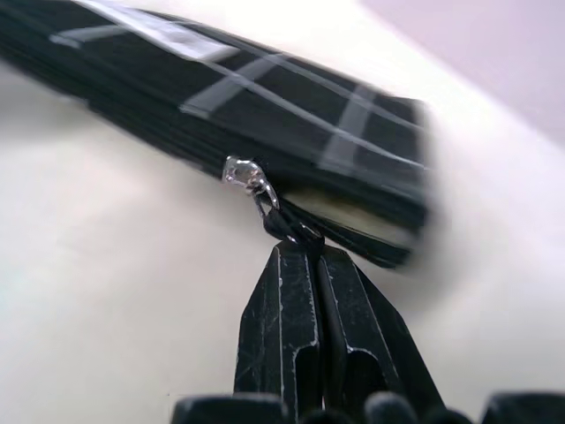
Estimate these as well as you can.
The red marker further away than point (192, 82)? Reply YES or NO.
Not in the image.

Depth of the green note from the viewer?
Green note not found.

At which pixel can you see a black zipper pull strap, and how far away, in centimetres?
(288, 225), 9.2 cm

